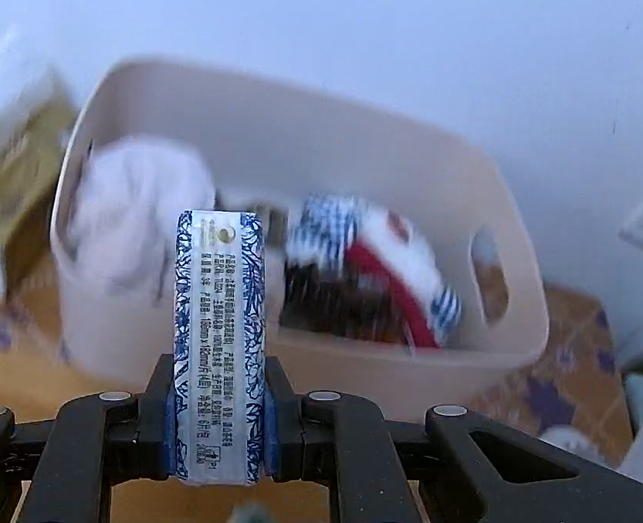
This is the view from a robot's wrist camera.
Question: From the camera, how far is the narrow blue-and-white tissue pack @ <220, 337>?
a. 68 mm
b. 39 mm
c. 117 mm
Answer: c

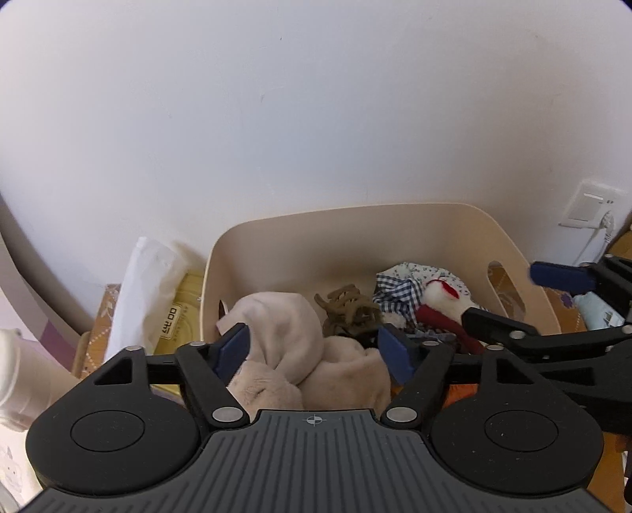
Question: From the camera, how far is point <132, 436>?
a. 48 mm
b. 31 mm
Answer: a

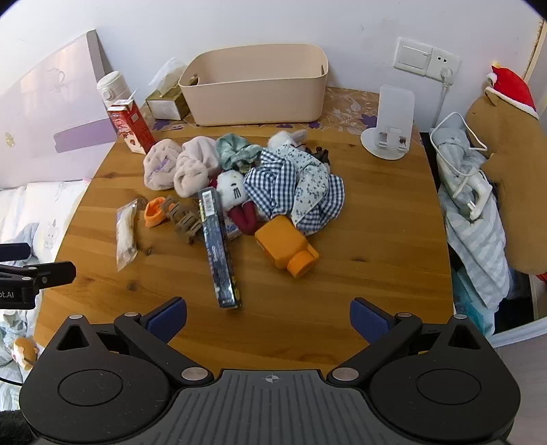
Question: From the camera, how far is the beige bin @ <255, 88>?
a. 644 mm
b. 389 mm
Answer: b

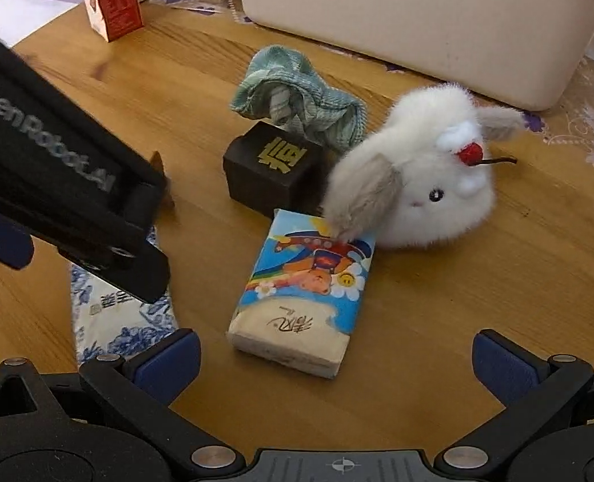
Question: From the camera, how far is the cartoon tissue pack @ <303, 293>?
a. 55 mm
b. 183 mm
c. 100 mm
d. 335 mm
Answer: b

